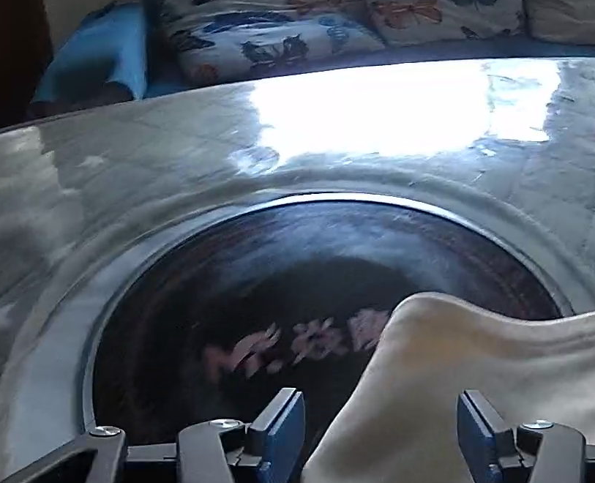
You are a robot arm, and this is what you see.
The depth of the spot at pixel x=416, y=457 is 18.5 centimeters.
The distance from the camera to the spot at pixel x=586, y=406 is 19.5 centimeters.
The distance between the lens and the spot at pixel x=344, y=351 is 24.0 centimeters.
In this image, the depth of the spot at pixel x=514, y=162 is roughly 36.0 centimeters.
The camera is separated from the spot at pixel x=318, y=190 by 34.9 centimeters.
The spot at pixel x=514, y=162 and the spot at pixel x=304, y=140 sit about 15.5 centimeters from each other.
Depth-wise, the spot at pixel x=304, y=140 exceeds the spot at pixel x=440, y=274 by 13.0 centimeters.
The real-world distance between the spot at pixel x=416, y=457 and the spot at pixel x=344, y=351 is approximately 6.6 centimeters.
